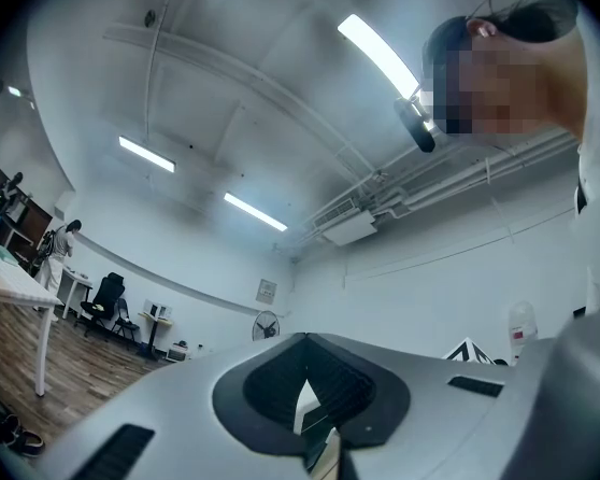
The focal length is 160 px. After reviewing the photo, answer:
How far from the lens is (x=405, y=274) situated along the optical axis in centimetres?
212.0

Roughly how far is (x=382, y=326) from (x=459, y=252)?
152.9 centimetres

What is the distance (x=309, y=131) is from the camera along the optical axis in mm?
1986

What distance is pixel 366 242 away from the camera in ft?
10.032

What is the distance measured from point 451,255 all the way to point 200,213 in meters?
4.894

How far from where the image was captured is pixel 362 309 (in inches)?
95.60

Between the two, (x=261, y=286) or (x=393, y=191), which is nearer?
(x=393, y=191)

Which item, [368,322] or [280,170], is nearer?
[368,322]

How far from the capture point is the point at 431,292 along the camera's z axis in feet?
5.592

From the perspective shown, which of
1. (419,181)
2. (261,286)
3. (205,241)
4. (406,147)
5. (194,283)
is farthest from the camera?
(261,286)

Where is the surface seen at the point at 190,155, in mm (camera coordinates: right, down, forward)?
(-2005, -1570, 2545)

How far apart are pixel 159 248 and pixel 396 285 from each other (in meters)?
4.507

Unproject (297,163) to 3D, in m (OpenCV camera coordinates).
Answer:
(-0.053, -1.267, 2.559)

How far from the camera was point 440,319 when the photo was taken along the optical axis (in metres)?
1.466

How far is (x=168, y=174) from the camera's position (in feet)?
9.245

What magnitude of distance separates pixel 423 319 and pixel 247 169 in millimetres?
3603

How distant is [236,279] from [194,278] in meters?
0.943

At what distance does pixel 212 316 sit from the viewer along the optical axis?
3118mm

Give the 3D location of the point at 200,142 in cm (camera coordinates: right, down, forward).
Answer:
(-172.1, -169.6, 238.6)

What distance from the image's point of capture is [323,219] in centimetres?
282.3

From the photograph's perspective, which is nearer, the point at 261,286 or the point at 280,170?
the point at 280,170

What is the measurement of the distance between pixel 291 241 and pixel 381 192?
250.8 cm

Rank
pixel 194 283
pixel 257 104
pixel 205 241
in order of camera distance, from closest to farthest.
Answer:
pixel 257 104
pixel 194 283
pixel 205 241
